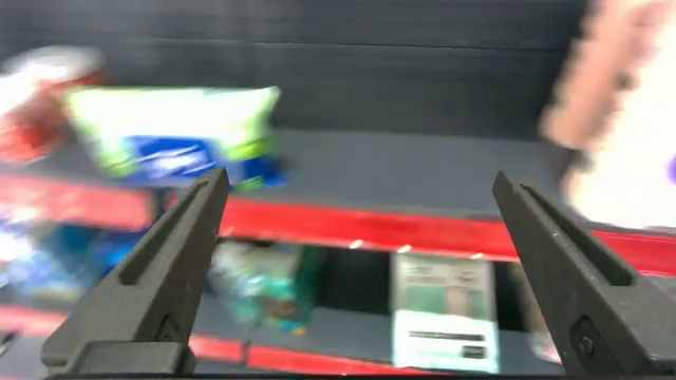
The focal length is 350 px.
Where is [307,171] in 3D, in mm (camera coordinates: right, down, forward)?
(-34, -26, 393)

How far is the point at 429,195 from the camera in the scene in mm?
361

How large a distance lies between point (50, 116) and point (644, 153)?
0.59 m

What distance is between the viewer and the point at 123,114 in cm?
31.8

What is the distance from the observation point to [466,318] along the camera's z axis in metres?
0.60

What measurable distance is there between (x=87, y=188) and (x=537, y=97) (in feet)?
1.91

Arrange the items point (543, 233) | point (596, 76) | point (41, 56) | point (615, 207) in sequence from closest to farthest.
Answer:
point (543, 233)
point (615, 207)
point (596, 76)
point (41, 56)

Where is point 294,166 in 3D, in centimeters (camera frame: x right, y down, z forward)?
(-5.1, -3.3, 40.2)

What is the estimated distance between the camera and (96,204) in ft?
1.25

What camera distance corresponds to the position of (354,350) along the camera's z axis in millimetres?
615

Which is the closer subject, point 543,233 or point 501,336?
point 543,233

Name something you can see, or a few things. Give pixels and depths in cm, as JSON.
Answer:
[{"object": "white pack", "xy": [623, 137], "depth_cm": 26.9}]

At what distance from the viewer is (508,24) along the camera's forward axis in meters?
0.48

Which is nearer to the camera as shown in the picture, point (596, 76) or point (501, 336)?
point (596, 76)

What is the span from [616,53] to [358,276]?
0.55 meters

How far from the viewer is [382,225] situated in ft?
1.16

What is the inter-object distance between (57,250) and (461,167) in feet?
2.27

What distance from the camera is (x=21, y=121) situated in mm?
378
